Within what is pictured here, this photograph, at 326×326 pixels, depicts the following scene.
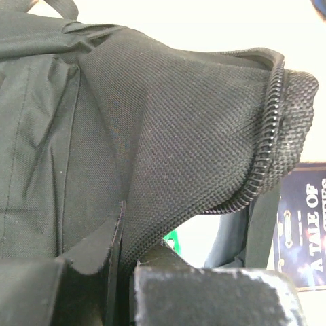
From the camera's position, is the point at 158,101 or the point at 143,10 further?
the point at 143,10

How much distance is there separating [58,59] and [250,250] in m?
0.292

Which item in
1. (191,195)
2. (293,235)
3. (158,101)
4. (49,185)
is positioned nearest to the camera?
(191,195)

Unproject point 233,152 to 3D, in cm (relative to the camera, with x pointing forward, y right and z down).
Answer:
(10.1, 2.7, -0.4)

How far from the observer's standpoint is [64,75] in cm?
27.4

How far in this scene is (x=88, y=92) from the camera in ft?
0.853

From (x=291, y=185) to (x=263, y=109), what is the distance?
23.1 centimetres

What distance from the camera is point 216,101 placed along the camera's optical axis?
0.361ft

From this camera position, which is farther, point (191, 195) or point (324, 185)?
point (324, 185)

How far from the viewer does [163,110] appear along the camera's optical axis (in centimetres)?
12.2

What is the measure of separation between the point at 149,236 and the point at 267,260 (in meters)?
0.235

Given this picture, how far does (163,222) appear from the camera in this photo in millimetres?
104

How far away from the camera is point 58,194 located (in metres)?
0.247

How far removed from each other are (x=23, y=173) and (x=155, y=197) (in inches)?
7.66

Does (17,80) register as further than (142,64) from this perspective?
Yes

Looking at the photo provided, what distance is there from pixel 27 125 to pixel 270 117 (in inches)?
9.40

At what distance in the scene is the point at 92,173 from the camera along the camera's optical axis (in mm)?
235

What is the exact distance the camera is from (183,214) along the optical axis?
0.103 m

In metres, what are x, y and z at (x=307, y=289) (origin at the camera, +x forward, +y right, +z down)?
(0.299, 0.159, 0.140)

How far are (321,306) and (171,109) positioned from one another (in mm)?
309

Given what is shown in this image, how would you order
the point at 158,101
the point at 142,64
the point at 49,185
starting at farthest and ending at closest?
the point at 49,185 → the point at 142,64 → the point at 158,101

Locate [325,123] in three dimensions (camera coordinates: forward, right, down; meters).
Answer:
(0.347, 0.206, -0.050)

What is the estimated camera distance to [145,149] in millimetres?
120
